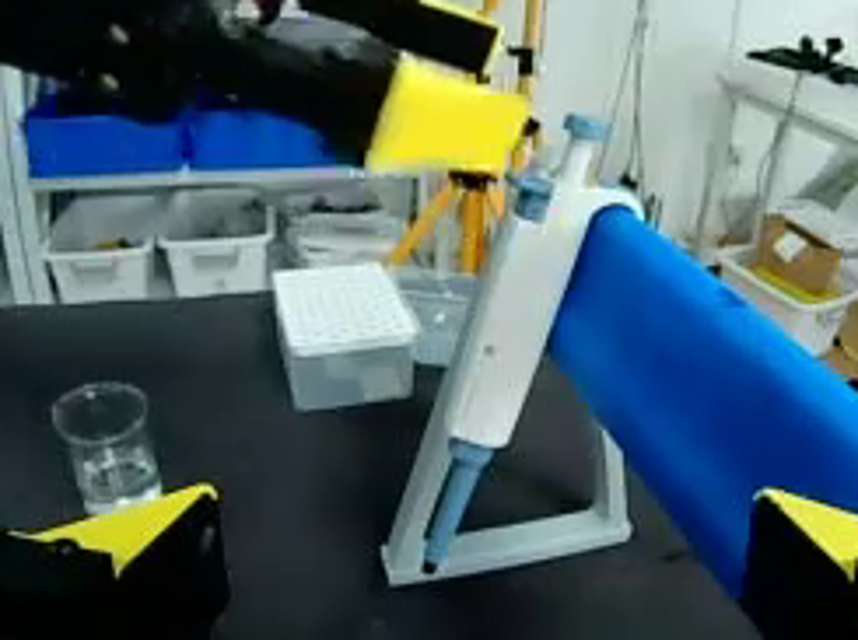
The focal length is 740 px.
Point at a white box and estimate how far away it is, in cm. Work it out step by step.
Position in the image: (341, 316)
Edges: (280, 344), (415, 324)
Span in pixels = √((415 - 280)² + (344 - 324)²) = 136 px
Physical span ≈ 11.0 cm
Distance from the camera = focal length × physical span / span in pixels = 740 × 11.0 / 136 = 59.9 cm
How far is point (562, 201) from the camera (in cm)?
28.4
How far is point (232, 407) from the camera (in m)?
0.570
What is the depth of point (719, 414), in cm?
21.0
